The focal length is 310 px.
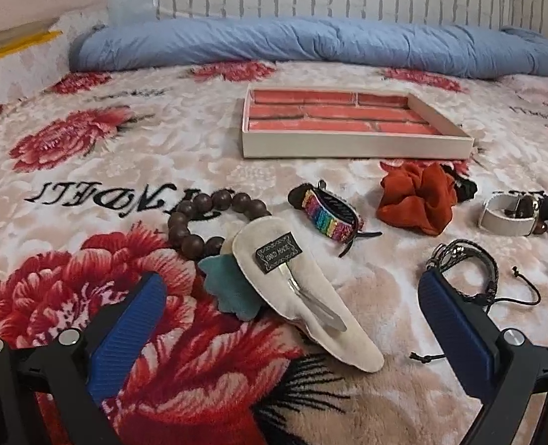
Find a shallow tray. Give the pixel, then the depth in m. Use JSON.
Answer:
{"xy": [355, 145], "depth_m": 0.365}

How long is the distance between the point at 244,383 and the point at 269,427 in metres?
0.029

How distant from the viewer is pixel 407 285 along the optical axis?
208mm

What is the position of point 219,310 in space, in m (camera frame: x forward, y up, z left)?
(0.196, -0.059, 0.036)

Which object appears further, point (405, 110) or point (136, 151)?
point (405, 110)

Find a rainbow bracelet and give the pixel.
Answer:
(328, 216)

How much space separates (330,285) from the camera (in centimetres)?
19.9

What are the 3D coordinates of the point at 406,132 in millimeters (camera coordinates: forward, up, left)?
(451, 143, -215)

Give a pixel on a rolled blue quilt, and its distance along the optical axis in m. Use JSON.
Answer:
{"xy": [316, 42], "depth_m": 0.866}

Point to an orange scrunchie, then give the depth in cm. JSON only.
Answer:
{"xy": [415, 201], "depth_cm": 25.7}

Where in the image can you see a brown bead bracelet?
(192,226)

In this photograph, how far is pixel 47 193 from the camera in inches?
12.49

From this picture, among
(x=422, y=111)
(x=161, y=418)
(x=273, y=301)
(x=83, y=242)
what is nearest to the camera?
(x=161, y=418)

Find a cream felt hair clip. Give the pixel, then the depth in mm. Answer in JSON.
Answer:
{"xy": [306, 293], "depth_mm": 193}

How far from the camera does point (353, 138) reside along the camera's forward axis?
0.358 metres

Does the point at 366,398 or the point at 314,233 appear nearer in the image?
the point at 366,398

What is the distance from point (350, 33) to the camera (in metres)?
0.871

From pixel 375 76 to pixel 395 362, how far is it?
814 mm

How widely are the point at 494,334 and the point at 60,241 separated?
1.067 feet

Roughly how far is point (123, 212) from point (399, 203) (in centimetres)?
27.5

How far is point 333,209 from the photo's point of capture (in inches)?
10.66

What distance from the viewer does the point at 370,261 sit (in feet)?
0.774

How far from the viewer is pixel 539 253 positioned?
0.220m
